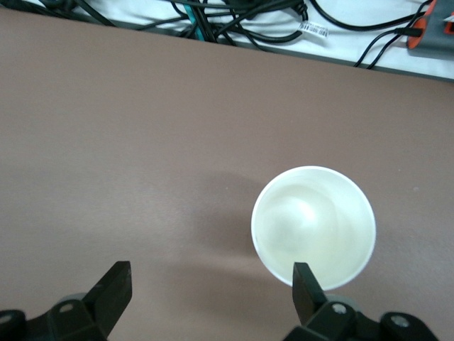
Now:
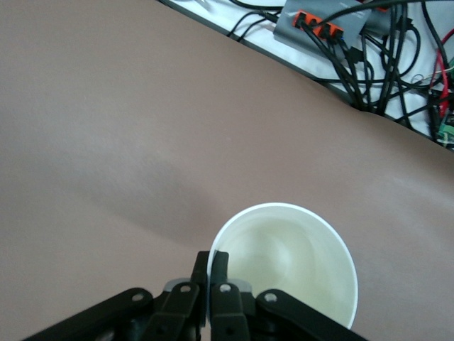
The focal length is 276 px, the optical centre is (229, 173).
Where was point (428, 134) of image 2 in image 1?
out of view
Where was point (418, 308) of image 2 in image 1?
out of view
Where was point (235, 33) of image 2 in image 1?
[363, 61]
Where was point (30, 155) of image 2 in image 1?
[183, 280]
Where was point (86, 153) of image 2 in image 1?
[249, 258]
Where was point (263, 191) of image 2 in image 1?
out of view
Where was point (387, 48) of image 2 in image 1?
out of view
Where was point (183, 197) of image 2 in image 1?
[388, 279]
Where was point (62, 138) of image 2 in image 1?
[215, 248]
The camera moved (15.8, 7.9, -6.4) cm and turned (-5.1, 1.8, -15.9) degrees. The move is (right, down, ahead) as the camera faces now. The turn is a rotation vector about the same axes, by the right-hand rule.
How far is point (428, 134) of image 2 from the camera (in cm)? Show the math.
Same point in image 1: out of view, so can't triangulate
Depth by eye ≈ 35.1 cm
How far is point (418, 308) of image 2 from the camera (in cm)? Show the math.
Same point in image 1: out of view, so can't triangulate
Depth by eye ≈ 32.3 cm
